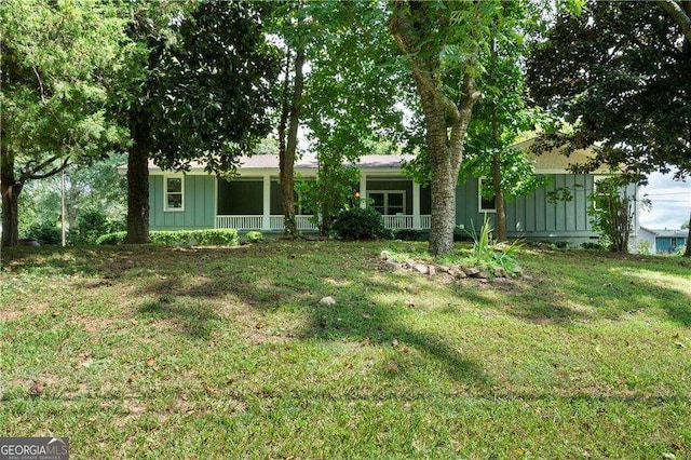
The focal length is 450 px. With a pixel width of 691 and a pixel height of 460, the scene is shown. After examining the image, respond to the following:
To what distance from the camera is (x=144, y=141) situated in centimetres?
948

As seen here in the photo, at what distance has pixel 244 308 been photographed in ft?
14.3

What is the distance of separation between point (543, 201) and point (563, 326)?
13872 millimetres

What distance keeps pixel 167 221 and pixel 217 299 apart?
49.4 feet

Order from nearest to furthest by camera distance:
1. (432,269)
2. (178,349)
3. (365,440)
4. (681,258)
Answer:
(365,440) < (178,349) < (432,269) < (681,258)

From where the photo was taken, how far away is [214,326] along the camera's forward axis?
3893 mm

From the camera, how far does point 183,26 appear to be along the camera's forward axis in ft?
28.3

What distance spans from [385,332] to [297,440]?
5.00 ft

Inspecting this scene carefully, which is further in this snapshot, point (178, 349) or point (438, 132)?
point (438, 132)

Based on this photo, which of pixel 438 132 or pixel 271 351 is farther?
pixel 438 132

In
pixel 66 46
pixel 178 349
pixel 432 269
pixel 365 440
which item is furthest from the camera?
pixel 432 269

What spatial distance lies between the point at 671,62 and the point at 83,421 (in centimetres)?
1296

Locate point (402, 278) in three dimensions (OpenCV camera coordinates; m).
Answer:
(0.73, 0.62, 5.79)

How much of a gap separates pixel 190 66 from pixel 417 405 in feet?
27.3

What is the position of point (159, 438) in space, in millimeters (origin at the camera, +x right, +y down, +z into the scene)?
(-1086, 1218, 2611)

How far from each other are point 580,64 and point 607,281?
23.7ft

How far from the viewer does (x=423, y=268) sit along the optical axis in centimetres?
610

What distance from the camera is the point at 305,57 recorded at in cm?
1107

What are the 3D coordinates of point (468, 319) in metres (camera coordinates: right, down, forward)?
(1.21, 0.88, 4.43)

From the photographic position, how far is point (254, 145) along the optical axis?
1134 cm

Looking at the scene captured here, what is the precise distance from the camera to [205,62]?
30.1 ft

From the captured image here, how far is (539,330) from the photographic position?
167 inches

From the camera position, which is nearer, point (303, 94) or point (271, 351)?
point (271, 351)
